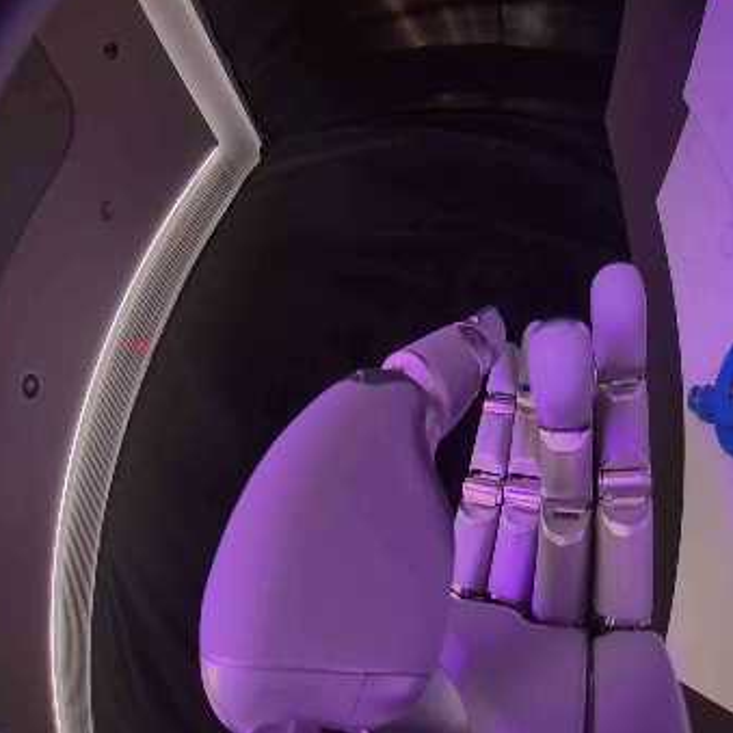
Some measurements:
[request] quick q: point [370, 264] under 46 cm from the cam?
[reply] No
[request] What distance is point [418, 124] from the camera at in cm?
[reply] Roughly 111 cm
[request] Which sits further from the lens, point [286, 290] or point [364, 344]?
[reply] Point [286, 290]
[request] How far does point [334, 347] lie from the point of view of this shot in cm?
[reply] Roughly 82 cm
